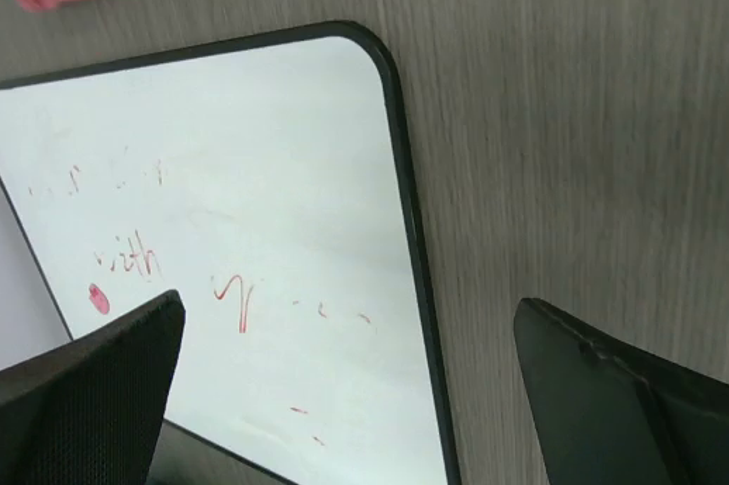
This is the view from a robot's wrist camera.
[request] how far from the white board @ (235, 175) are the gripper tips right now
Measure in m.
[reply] 0.157
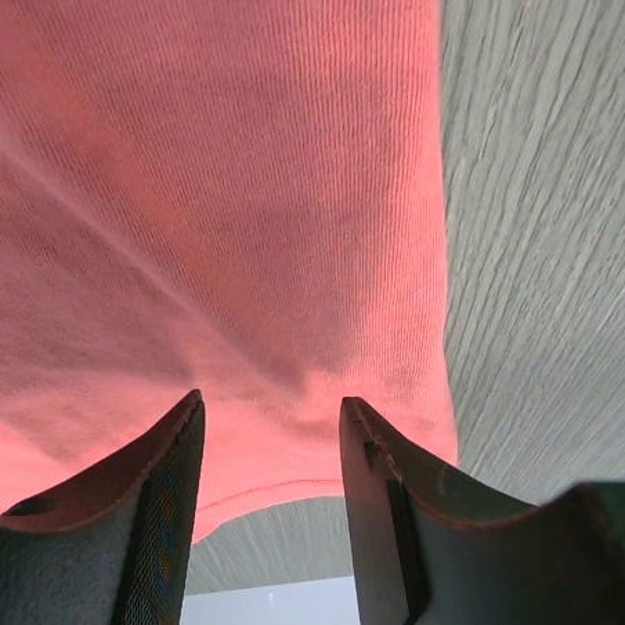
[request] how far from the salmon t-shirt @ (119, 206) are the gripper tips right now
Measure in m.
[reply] 0.069
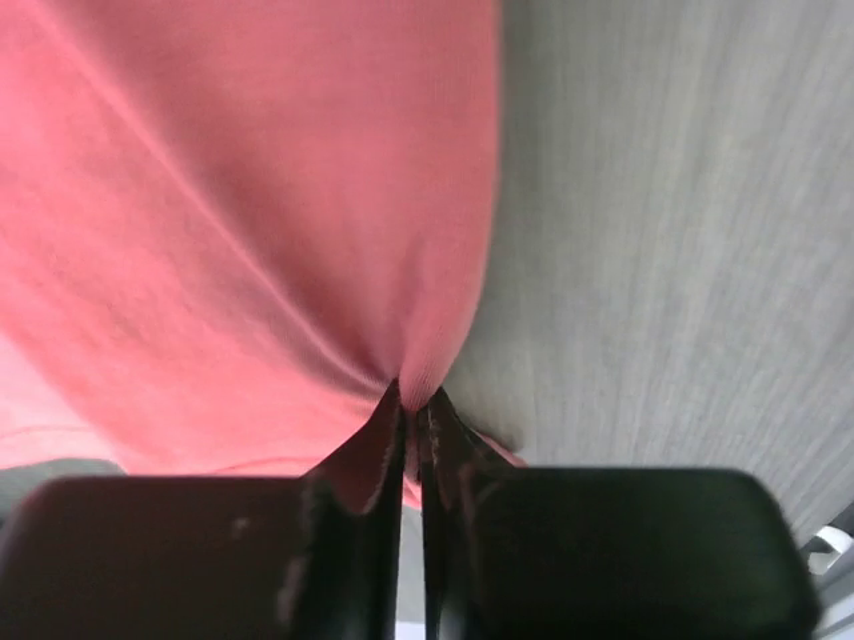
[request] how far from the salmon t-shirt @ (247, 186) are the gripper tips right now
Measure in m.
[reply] 0.073
